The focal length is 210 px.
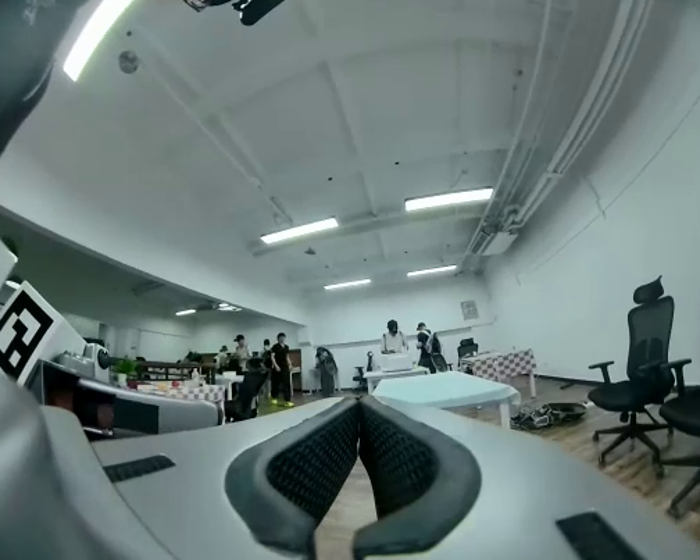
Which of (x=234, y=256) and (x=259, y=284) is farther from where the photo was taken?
(x=259, y=284)

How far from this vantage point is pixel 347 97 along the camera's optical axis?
2041 millimetres

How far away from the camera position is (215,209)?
11.324ft

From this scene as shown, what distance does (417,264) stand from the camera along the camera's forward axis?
5.436m

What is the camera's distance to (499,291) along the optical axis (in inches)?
188.57

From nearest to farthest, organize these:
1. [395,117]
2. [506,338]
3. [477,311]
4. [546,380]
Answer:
1. [395,117]
2. [546,380]
3. [506,338]
4. [477,311]

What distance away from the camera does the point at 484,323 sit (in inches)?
203.99

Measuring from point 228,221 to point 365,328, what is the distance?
447.0cm

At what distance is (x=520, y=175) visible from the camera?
2470mm

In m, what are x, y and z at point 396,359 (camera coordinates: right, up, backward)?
(0.652, -1.117, -2.798)

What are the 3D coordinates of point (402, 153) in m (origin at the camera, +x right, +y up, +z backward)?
(0.752, 1.884, -2.826)

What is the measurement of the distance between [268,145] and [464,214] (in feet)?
11.345

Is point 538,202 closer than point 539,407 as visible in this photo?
No

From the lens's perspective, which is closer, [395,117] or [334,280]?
[395,117]

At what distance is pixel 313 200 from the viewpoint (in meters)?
3.625

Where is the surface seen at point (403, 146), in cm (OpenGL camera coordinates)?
(75.1, 193.6, -272.2)

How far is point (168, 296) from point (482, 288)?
968.5cm

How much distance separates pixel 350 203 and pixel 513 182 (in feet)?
9.177

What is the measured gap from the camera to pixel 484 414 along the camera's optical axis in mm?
2195

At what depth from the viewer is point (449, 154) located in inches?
109.48

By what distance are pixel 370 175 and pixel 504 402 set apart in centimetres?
333.2

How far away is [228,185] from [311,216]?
158.1 cm

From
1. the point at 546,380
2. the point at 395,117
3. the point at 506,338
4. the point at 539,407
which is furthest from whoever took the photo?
the point at 506,338
